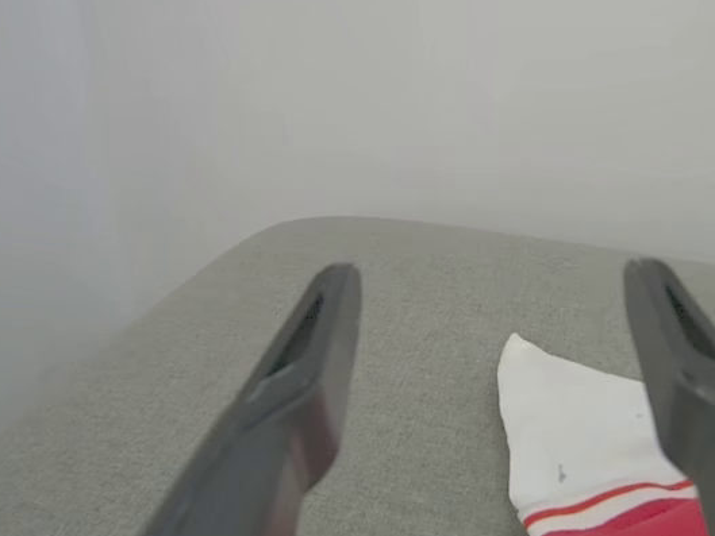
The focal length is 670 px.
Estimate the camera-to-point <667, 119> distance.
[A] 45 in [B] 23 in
[B] 23 in
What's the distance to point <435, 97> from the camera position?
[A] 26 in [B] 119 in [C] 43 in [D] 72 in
[A] 26 in
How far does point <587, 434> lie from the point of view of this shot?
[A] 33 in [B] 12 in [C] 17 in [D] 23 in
[B] 12 in
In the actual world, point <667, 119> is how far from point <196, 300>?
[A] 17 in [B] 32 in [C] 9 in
[A] 17 in
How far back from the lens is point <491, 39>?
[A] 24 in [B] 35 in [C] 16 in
[A] 24 in
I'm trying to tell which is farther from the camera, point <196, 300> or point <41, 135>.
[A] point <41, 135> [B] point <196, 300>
[A] point <41, 135>
